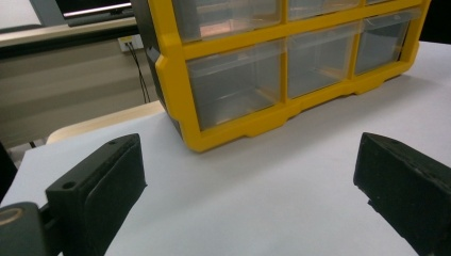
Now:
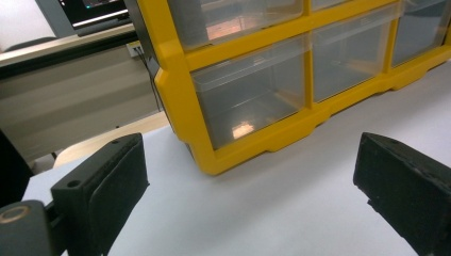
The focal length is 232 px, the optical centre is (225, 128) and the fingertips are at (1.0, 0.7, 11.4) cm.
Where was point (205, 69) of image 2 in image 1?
[198, 59]
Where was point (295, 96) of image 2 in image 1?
[272, 92]
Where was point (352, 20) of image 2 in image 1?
[321, 32]
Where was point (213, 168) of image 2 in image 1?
[198, 145]
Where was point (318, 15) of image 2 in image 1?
[293, 24]
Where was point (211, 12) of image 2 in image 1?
[205, 14]
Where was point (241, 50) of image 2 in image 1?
[229, 47]
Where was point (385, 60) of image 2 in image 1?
[349, 68]
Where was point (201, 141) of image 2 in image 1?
[190, 121]
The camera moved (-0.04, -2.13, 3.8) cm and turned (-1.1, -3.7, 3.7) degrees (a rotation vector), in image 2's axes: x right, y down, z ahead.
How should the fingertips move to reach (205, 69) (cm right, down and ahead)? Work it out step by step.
Same point in image 1: (198, 59)
Lens distortion: small
Corrected for the turn = (198, 59) rotated by (1.1, 3.7, -3.7) degrees = (208, 56)
Disparity in y = 56 − 69 = -13 px
Pixels from centre = 56 − 128 = -72 px
Depth = (focal length × move down − pixels from centre × move ahead) ÷ disparity = (232 × (-2.13) − (-72) × 3.8) ÷ (-13) = (-494.16 − (-273.6)) ÷ (-13) = -220.56 ÷ (-13) = 17.0 cm
Right of the camera = (x − centre x) × depth ÷ focal length = (205 − 225) × 17.0 ÷ 232 = -1.5 cm
Down from the camera = (y − centre y) × depth ÷ focal length = (69 − 128) × 17.0 ÷ 232 = -4.3 cm
From the fingertips = (right, down, depth) − fingertips = (-1.5, -4.3, 17.0) − (1.0, 0.7, 11.4) = (-2.5, -5.0, 5.6) cm
Is that point where the fingertips would close? no
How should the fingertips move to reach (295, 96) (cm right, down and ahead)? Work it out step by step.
Same point in image 1: (272, 92)
Lens distortion: small
Corrected for the turn = (272, 92) rotated by (1.1, 3.7, -3.7) degrees = (285, 83)
Disparity in y = 83 − 96 = -13 px
Pixels from centre = 83 − 128 = -45 px
Depth = (focal length × move down − pixels from centre × move ahead) ÷ disparity = (232 × (-2.13) − (-45) × 3.8) ÷ (-13) = (-494.16 − (-171)) ÷ (-13) = -323.16 ÷ (-13) = 24.9 cm
Right of the camera = (x − centre x) × depth ÷ focal length = (295 − 225) × 24.9 ÷ 232 = 7.5 cm
Down from the camera = (y − centre y) × depth ÷ focal length = (96 − 128) × 24.9 ÷ 232 = -3.4 cm
From the fingertips = (right, down, depth) − fingertips = (7.5, -3.4, 24.9) − (1.0, 0.7, 11.4) = (6.5, -4.1, 13.5) cm
Is that point where the fingertips would close? no
